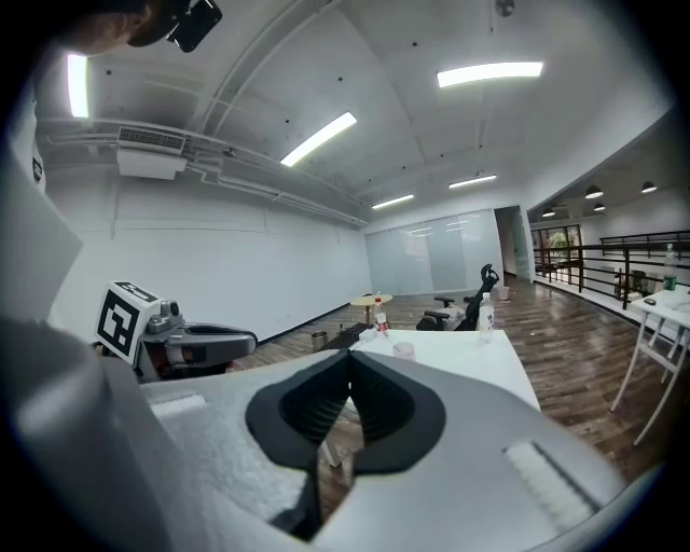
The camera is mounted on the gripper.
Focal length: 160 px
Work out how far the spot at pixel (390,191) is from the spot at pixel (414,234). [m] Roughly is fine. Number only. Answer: 1.65
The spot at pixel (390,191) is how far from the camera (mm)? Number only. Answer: 5006
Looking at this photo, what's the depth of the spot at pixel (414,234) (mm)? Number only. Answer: 4993
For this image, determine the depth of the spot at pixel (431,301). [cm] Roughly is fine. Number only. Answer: 399
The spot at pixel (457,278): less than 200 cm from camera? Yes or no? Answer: no
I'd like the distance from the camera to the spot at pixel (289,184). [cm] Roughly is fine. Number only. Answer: 325
